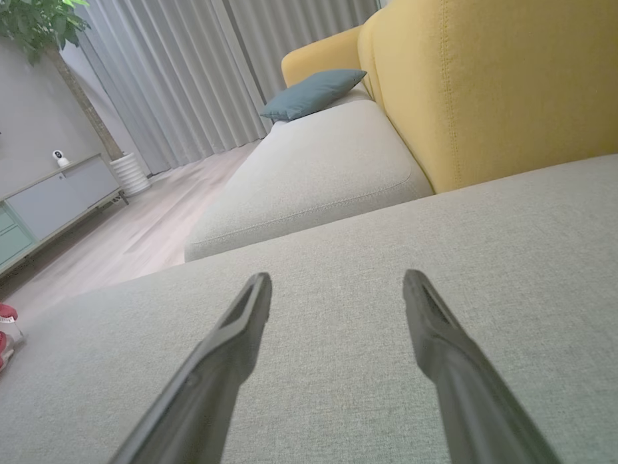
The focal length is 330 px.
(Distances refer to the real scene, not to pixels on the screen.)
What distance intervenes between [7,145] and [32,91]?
61.5cm

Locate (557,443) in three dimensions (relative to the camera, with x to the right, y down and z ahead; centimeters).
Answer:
(13.2, 11.2, 15.3)

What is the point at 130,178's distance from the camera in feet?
10.902

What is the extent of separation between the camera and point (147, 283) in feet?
1.717

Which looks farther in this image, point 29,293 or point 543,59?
point 29,293

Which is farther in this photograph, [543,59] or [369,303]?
[543,59]

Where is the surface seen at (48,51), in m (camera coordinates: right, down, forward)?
(-2.236, -1.547, 2.970)

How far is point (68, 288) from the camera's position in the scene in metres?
1.758

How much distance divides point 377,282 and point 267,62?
12.259ft

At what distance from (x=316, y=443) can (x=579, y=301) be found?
0.690ft

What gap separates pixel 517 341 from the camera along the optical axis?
0.209 m

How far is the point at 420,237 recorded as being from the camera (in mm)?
352

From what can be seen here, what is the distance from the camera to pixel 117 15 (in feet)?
11.321

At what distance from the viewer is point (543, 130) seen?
1.597 feet

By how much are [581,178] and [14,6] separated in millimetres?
3876

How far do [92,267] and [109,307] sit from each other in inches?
66.72

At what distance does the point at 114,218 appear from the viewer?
2853 mm

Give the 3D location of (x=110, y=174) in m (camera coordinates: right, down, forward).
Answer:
(-1.766, -0.512, 3.066)

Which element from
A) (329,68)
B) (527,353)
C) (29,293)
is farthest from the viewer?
(329,68)

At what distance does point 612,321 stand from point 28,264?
3217 millimetres

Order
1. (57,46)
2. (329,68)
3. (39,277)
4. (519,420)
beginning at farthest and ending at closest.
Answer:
(57,46) > (329,68) > (39,277) > (519,420)

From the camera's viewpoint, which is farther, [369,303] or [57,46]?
[57,46]

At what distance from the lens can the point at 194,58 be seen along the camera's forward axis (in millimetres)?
3573
